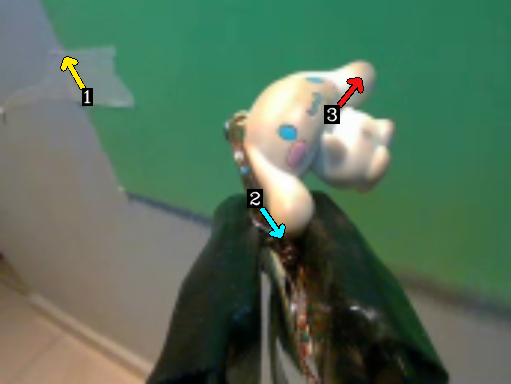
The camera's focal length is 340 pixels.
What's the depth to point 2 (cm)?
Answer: 7.9 centimeters.
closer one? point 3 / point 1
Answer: Point 3.
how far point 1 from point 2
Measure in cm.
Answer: 26.5 centimeters.
